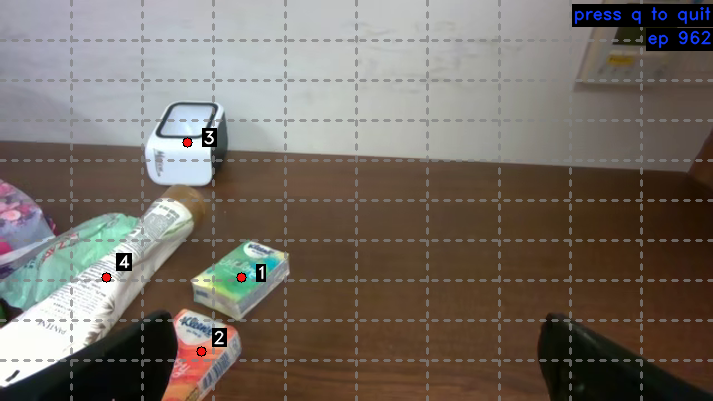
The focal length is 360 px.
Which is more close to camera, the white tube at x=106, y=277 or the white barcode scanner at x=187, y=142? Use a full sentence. Between the white barcode scanner at x=187, y=142 and the white tube at x=106, y=277, the nearer to the camera turns out to be the white tube.
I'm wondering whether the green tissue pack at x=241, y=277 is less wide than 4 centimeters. no
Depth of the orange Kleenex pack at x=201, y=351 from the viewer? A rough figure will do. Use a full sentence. The photo places the orange Kleenex pack at x=201, y=351 at a depth of 25 centimeters.
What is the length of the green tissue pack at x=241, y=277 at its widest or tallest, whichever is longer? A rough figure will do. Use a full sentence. Lengthwise, the green tissue pack at x=241, y=277 comes in at around 8 centimeters.
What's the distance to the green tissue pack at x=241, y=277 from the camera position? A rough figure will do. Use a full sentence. Measured from the camera, the green tissue pack at x=241, y=277 is 31 centimeters away.
